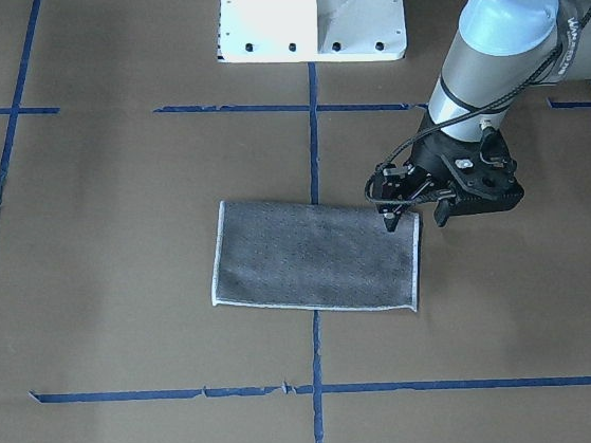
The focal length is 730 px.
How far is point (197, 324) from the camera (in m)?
0.86
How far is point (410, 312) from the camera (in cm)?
87.7
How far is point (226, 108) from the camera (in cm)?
99.2
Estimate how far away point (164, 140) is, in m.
0.96
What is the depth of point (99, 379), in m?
0.82
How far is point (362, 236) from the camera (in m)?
0.91
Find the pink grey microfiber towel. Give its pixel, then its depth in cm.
(268, 254), 89.6 cm
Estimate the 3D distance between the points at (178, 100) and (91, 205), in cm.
18.9
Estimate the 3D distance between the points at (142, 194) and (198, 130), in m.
0.12
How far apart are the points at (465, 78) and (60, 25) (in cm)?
65.8
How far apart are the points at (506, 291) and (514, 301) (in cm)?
1.6
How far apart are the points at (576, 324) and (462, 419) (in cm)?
18.8
